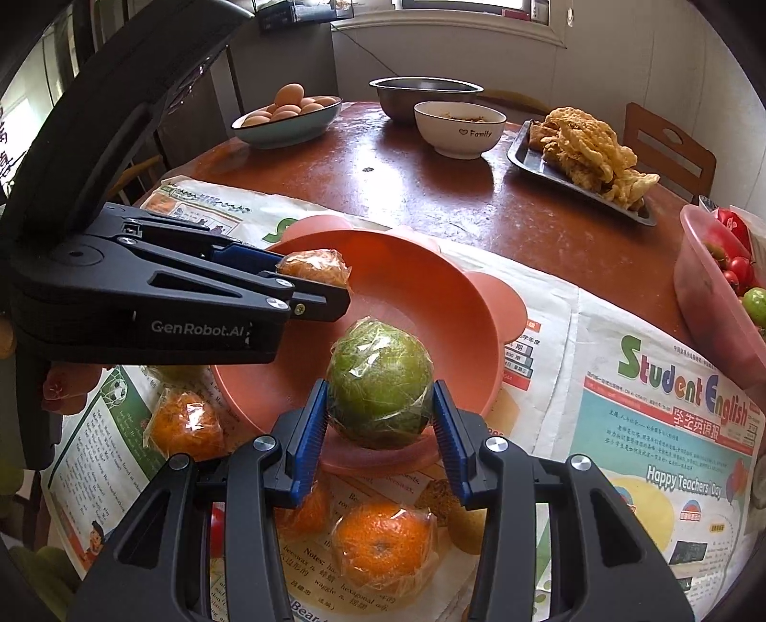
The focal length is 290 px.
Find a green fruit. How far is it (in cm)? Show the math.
Position in the image: (381, 370)
Edges: (328, 381), (431, 386)
Size in pixels = sqrt((431 - 328)^2 + (386 - 381)^2) = 103 px
True size: about 3.8 cm
Distance = focal length * true size / size in pixels = 290 * 3.8 / 103 = 10.7 cm
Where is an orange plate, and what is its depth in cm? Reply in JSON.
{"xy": [461, 316], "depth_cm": 15.3}
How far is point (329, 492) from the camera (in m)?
0.11
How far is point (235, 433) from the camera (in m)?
0.14
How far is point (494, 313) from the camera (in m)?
0.14
